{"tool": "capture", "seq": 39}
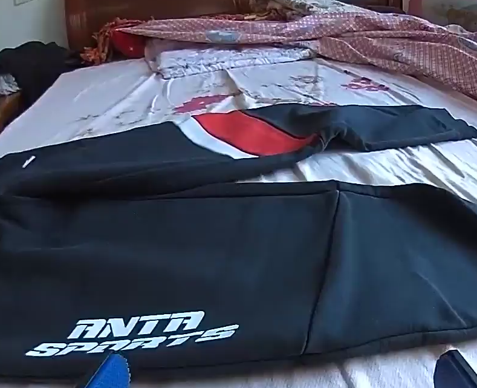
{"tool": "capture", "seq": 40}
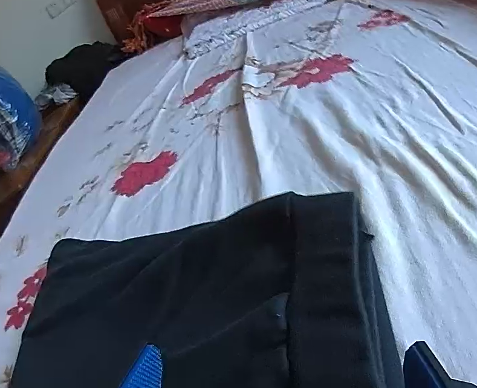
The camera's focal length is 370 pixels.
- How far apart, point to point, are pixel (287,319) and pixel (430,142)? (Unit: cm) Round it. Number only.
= 23
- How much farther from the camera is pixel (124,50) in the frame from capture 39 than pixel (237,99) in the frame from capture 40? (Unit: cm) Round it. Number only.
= 75
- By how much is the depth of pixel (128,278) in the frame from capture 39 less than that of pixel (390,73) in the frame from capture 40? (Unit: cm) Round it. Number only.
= 16
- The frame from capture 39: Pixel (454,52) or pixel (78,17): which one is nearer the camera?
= pixel (454,52)
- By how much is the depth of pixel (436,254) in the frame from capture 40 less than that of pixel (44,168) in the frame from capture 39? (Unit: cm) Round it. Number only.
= 26
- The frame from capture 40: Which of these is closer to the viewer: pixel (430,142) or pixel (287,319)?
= pixel (287,319)
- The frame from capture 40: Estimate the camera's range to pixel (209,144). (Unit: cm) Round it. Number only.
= 47
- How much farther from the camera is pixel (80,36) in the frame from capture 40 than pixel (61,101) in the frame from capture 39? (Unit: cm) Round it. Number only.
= 91
